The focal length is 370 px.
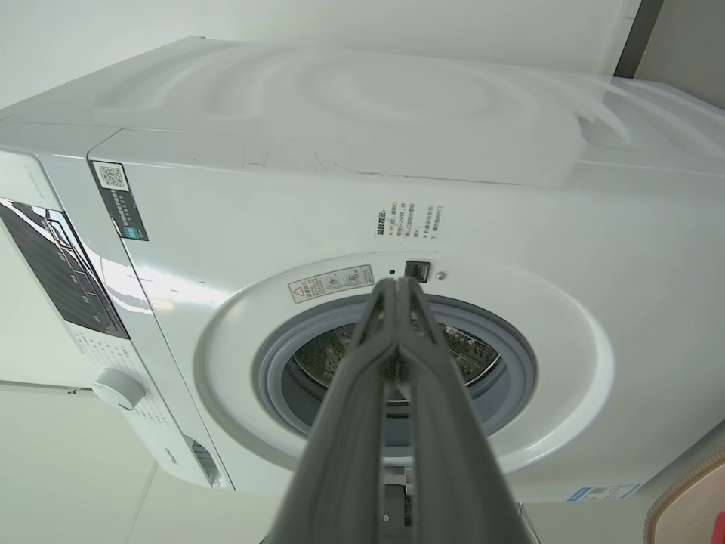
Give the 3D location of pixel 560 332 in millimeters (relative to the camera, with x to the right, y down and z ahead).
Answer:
(211, 65, 383)

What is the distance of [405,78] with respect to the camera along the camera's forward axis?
505 millimetres

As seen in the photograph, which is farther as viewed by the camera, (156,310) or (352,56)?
(352,56)

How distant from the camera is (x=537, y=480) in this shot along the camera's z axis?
23.08 inches

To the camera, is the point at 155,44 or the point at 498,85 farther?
the point at 155,44

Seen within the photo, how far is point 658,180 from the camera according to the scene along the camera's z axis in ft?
0.92

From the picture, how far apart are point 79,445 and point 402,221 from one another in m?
1.32

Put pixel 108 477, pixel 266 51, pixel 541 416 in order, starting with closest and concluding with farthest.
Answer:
pixel 541 416 → pixel 266 51 → pixel 108 477

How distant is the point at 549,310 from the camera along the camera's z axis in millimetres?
361

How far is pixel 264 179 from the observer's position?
0.27 m

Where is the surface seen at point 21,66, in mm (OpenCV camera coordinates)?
(-685, -412, 759)

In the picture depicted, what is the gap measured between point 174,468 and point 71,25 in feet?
2.69

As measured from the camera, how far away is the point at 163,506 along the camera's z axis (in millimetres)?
994

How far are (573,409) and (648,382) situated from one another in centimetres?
10.4

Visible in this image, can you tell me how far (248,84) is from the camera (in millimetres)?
425

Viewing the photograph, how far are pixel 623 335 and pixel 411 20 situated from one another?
2.141ft

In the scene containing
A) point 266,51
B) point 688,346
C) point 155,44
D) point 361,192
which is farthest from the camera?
point 155,44

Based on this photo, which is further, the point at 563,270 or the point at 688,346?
the point at 688,346

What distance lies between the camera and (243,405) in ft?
1.64

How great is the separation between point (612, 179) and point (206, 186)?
307mm

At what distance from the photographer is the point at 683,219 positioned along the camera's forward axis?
26.8cm

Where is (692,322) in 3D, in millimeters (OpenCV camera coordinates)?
(325, 50, 338)

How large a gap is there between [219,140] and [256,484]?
0.55 m
